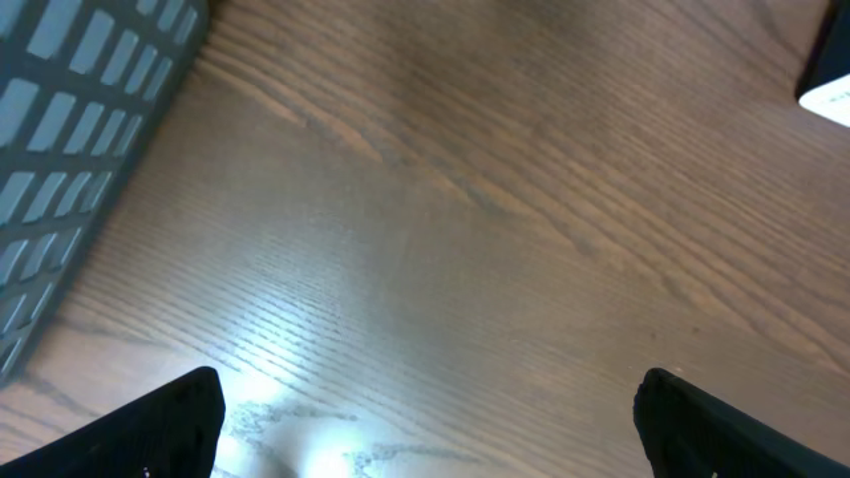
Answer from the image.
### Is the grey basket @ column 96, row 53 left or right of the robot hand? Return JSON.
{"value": "left"}

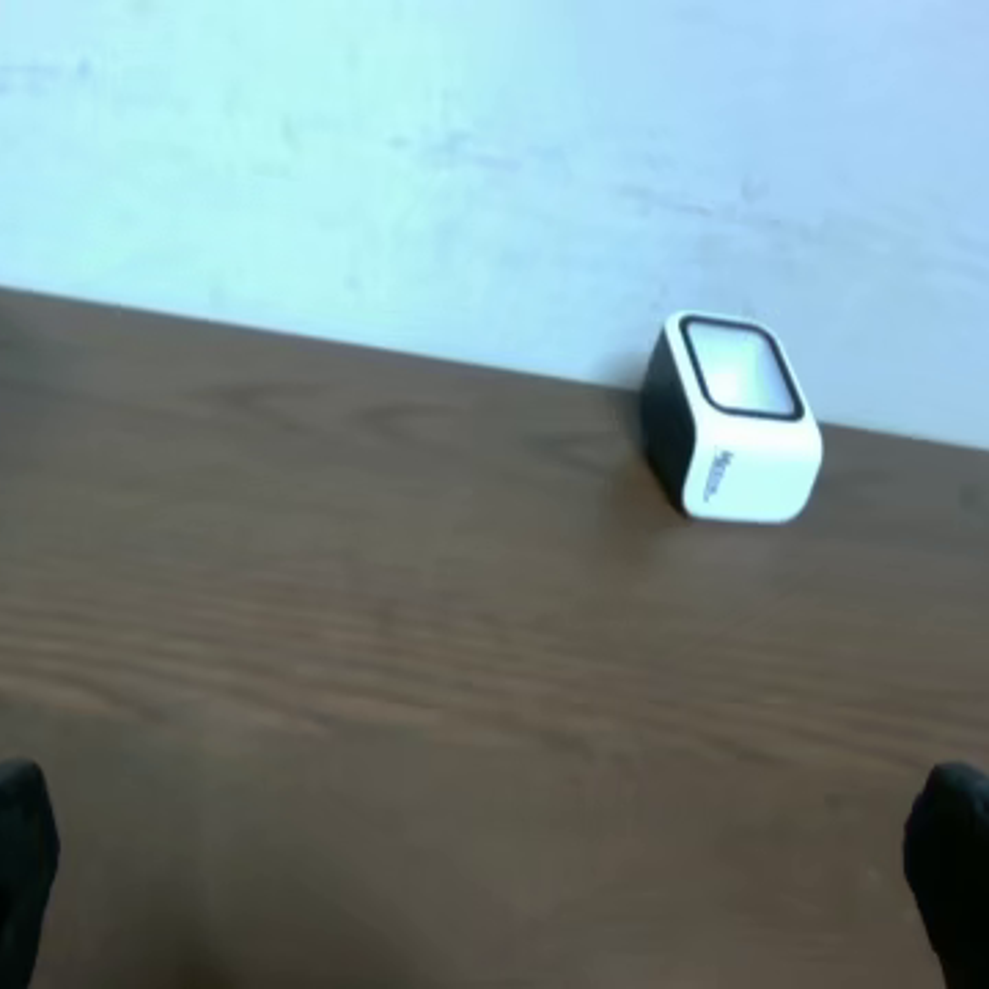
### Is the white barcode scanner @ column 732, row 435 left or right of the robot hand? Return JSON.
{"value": "right"}

